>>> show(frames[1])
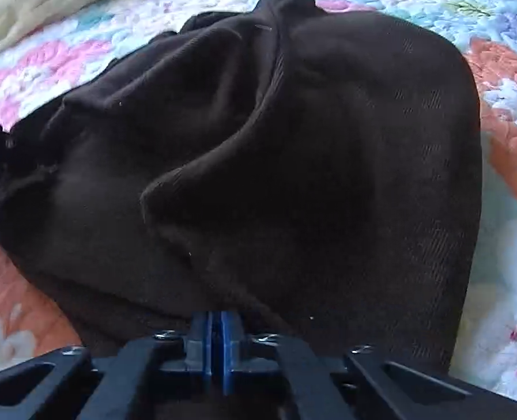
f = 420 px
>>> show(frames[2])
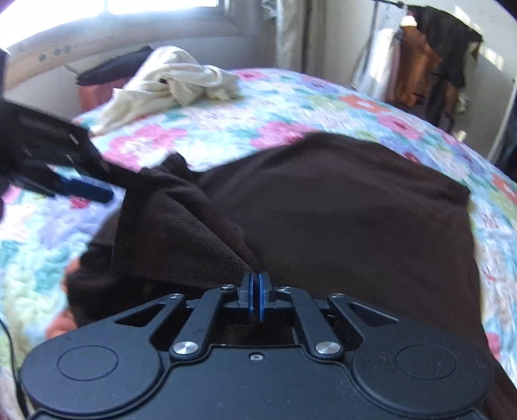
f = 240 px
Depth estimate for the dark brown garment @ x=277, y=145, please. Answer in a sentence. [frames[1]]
The image puts the dark brown garment @ x=277, y=145 at a depth of 16.4 cm.
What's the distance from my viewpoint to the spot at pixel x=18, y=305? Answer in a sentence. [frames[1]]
In camera coordinates, the spot at pixel x=18, y=305 has a depth of 18.9 cm.
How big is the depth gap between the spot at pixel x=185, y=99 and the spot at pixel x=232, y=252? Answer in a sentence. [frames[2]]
Behind the spot at pixel x=232, y=252, at a greater camera distance, sits the spot at pixel x=185, y=99, by 34.5 cm.
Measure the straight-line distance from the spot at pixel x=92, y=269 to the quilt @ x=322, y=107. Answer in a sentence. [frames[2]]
The distance separating the spot at pixel x=92, y=269 and the quilt @ x=322, y=107 is roughly 63.8 cm.
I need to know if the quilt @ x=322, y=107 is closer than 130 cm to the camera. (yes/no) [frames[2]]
Yes
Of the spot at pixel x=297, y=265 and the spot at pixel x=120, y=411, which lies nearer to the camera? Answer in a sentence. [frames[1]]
Out of the spot at pixel x=297, y=265 and the spot at pixel x=120, y=411, closest to the camera is the spot at pixel x=120, y=411.
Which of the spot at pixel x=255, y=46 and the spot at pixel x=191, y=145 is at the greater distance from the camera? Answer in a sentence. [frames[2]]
Of the pair the spot at pixel x=255, y=46 and the spot at pixel x=191, y=145, the one farther out is the spot at pixel x=255, y=46.
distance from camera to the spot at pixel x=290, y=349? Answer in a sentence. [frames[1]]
The distance between the lens and the spot at pixel x=290, y=349 is 8.9 cm.
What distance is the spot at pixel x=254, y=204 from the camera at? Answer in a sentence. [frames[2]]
The camera sees the spot at pixel x=254, y=204 at a depth of 27.0 cm.
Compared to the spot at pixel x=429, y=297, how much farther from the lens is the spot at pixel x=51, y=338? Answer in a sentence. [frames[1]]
Compared with the spot at pixel x=429, y=297, the spot at pixel x=51, y=338 is farther from the lens by 2.8 cm.
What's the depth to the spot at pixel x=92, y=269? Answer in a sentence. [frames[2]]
The z-distance from the camera to the spot at pixel x=92, y=269 is 18.8 cm.
